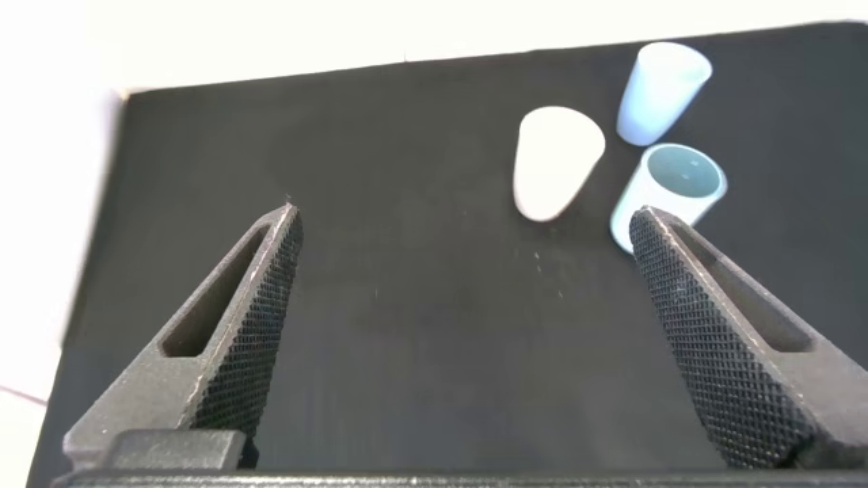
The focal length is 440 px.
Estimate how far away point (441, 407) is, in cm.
35.7
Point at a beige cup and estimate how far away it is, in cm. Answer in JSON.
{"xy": [556, 161], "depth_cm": 40.6}
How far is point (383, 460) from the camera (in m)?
0.333
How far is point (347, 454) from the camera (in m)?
0.335
